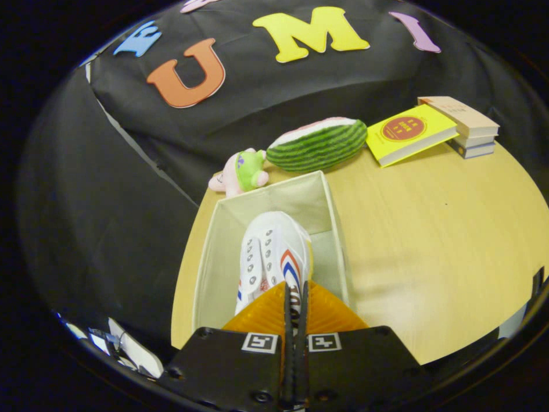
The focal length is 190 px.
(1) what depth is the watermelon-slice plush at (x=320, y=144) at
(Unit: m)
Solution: 0.438 m
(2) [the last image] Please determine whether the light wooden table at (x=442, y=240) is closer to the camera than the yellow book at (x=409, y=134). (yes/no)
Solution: Yes
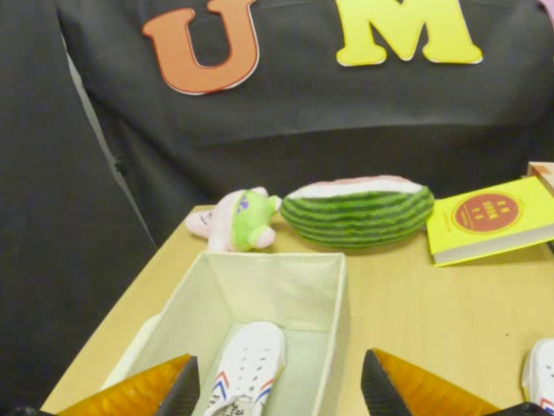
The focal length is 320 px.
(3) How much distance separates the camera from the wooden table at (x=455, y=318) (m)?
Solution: 0.403 m
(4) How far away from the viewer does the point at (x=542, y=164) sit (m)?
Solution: 0.532 m
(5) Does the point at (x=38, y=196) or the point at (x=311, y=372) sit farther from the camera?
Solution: The point at (x=38, y=196)
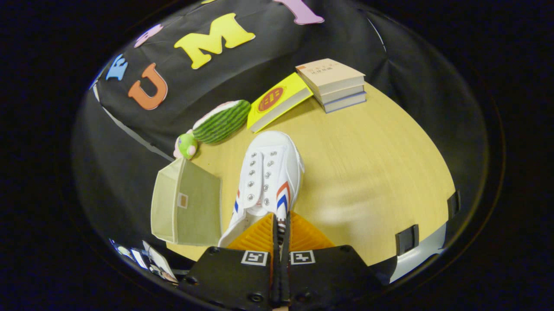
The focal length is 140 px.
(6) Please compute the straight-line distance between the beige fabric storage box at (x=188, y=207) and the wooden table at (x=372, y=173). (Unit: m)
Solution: 0.462 m
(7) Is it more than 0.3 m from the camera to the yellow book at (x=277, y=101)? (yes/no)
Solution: Yes
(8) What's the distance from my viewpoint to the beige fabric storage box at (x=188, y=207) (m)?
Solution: 0.272 m
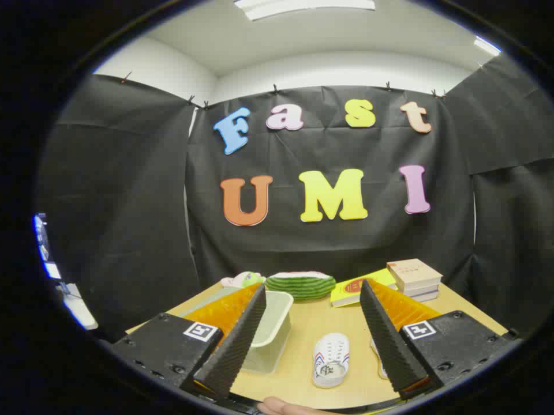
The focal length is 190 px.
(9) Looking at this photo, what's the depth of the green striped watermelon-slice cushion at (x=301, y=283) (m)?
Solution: 0.689 m
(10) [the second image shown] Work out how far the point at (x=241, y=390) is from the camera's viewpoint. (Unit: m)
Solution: 0.314 m
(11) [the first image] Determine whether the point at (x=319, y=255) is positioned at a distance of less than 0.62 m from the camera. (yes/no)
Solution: Yes
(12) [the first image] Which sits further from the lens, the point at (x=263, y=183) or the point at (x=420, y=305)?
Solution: The point at (x=263, y=183)
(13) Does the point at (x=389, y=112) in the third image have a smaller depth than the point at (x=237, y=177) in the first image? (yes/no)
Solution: Yes
